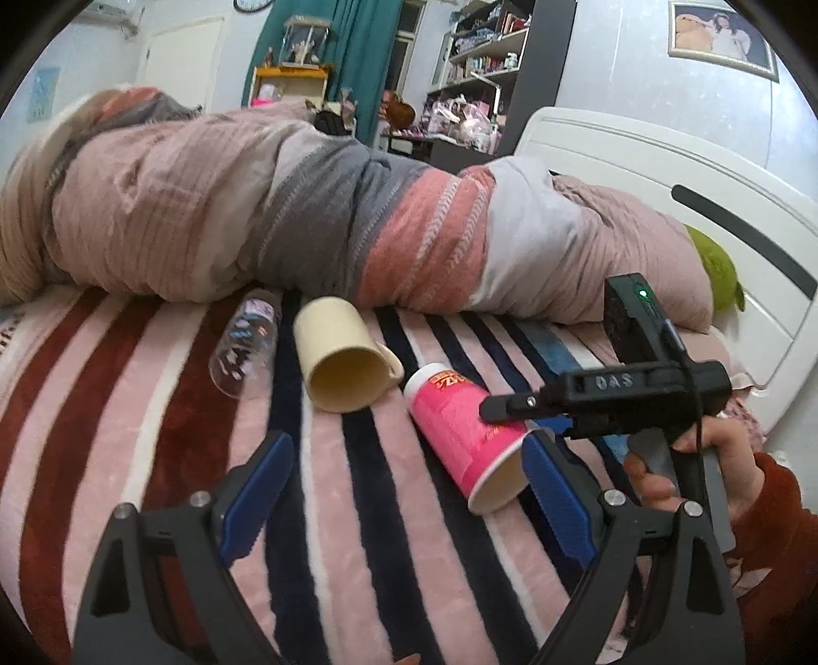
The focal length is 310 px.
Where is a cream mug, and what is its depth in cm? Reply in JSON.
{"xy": [343, 363], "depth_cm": 31.1}
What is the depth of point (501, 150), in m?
1.283
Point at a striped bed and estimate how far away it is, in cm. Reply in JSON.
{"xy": [154, 435], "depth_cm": 20.1}
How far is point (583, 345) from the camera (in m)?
0.490
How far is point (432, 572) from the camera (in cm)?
18.0
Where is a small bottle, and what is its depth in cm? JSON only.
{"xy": [246, 348], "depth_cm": 26.1}
